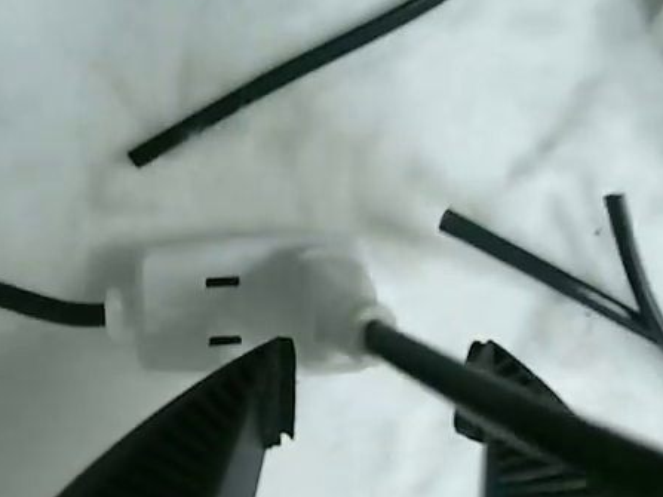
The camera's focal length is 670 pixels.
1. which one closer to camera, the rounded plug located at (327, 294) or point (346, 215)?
The rounded plug located at (327, 294).
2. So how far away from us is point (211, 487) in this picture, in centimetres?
Approximately 9.1 cm.
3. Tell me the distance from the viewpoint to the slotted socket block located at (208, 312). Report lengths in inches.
Approximately 5.6 in.
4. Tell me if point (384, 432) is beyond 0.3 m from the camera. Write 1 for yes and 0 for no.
0
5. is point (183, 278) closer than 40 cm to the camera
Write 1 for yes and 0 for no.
1
